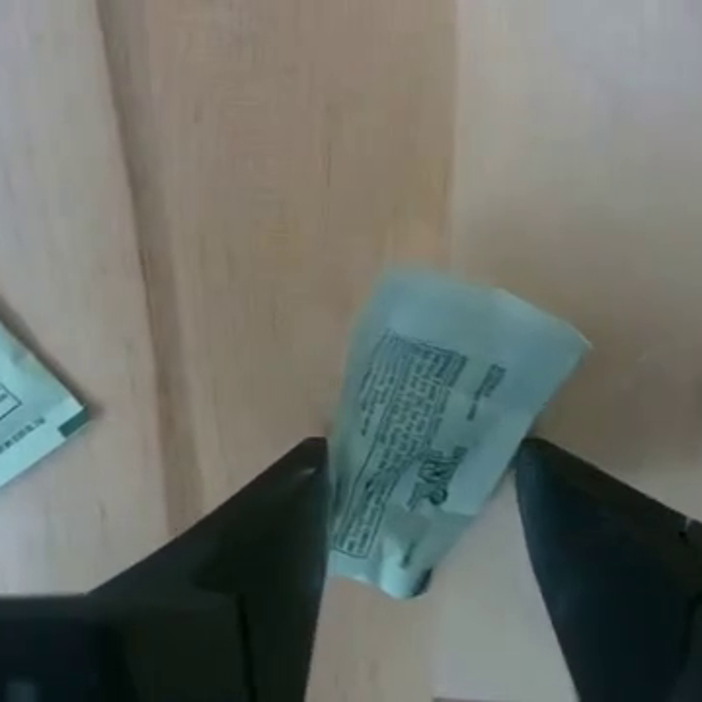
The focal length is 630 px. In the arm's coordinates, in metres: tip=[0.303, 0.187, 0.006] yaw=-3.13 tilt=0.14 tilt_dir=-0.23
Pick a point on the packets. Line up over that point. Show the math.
Packets: pixel (428, 429)
Spot straight below the gripper: (428, 467)
Error right in the image ≈ -0.001 m
Error up in the image ≈ 0.008 m
Image right, in the arm's axes = (cos(yaw), sin(yaw)) = (cos(-3.13), sin(-3.13)) = (-1.000, -0.012)
Image up, in the arm's axes = (-sin(yaw), cos(yaw)) = (0.012, -1.000)
Move = error right × image right + error up × image up = -0.001 × (-1.000, -0.012) + 0.008 × (0.012, -1.000) = (0.001, -0.008) m
Goal = tip + move = (0.303, 0.187) + (0.001, -0.008) = (0.304, 0.179) m
Length of the move = √(0.001² + (-0.008)²) = 0.008 m
Already lined up (within 0.02 m)? 0.008 < 0.02, so yes
